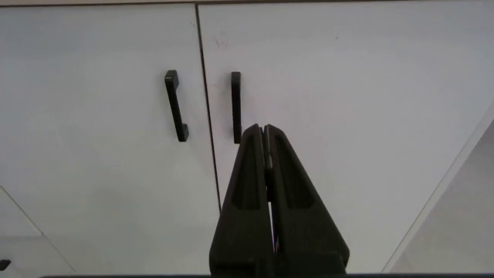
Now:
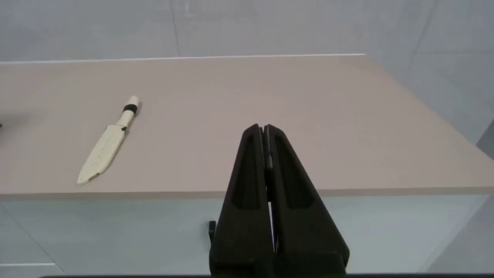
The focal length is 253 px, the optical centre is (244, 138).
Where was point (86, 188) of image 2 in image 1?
out of view
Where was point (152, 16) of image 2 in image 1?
out of view
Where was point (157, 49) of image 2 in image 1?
out of view
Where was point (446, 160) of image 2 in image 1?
out of view
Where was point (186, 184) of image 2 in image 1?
out of view
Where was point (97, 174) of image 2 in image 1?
out of view
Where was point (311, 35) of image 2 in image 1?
out of view
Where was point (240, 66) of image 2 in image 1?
out of view
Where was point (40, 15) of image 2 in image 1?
out of view
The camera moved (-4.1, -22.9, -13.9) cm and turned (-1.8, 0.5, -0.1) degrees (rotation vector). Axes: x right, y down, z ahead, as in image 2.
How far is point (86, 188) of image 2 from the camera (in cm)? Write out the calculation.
In image 1: out of view, so can't triangulate
Depth by eye ≈ 38.2 cm
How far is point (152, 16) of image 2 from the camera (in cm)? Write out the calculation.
In image 1: out of view, so can't triangulate
Depth by eye ≈ 76.1 cm
